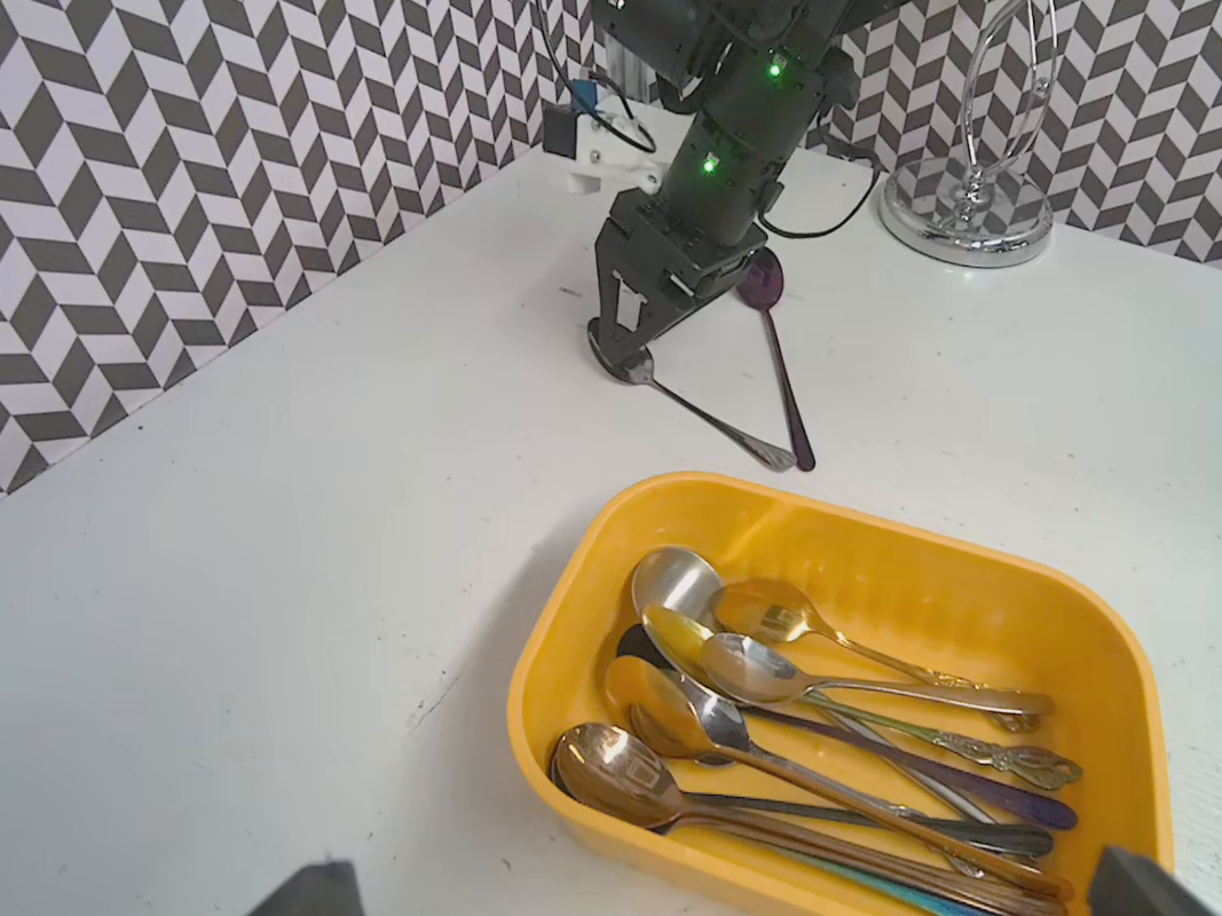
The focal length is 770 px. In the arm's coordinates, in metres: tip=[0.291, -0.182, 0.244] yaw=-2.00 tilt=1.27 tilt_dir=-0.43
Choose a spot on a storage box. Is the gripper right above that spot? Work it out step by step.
Storage box: pixel (975, 613)
Spot straight below the gripper: below the picture
Gap right in the picture ≈ 0.143 m
Gap up in the picture ≈ 0.166 m
Picture right, in the arm's axes = (cos(yaw), sin(yaw)) = (cos(-2.00), sin(-2.00)) = (-0.416, -0.909)
Picture up, in the arm's axes = (-sin(yaw), cos(yaw)) = (0.909, -0.416)
Move = gap right × picture right + gap up × picture up = 0.143 × (-0.416, -0.909) + 0.166 × (0.909, -0.416) = (0.091, -0.199) m
Goal = tip + move = (0.291, -0.182) + (0.091, -0.199) = (0.382, -0.381) m
Length of the move = √(0.091² + (-0.199)²) = 0.219 m
Lined up (within 0.02 m)? 0.219 ≥ 0.02, so no
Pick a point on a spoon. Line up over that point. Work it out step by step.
Spoon: pixel (684, 718)
Spot straight below the gripper: below the picture
Gap right in the picture ≈ 0.008 m
Gap up in the picture ≈ 0.124 m
Picture right, in the arm's axes = (cos(yaw), sin(yaw)) = (cos(-2.00), sin(-2.00)) = (-0.416, -0.909)
Picture up, in the arm's axes = (-sin(yaw), cos(yaw)) = (0.909, -0.416)
Move = gap right × picture right + gap up × picture up = 0.008 × (-0.416, -0.909) + 0.124 × (0.909, -0.416) = (0.109, -0.059) m
Goal = tip + move = (0.291, -0.182) + (0.109, -0.059) = (0.400, -0.241) m
Length of the move = √(0.109² + (-0.059)²) = 0.124 m
Lined up already (within 0.02 m)? 0.124 ≥ 0.02, so no
